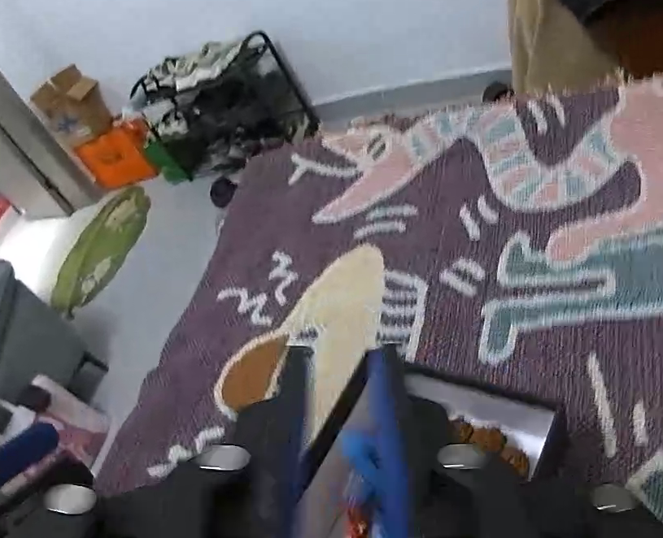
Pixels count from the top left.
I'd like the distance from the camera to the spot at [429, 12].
152.5 centimeters
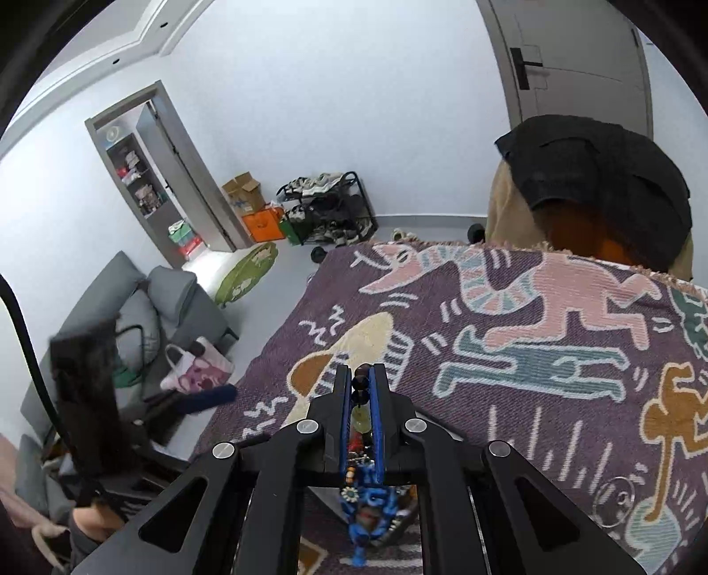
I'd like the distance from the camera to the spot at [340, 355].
34.9 centimeters
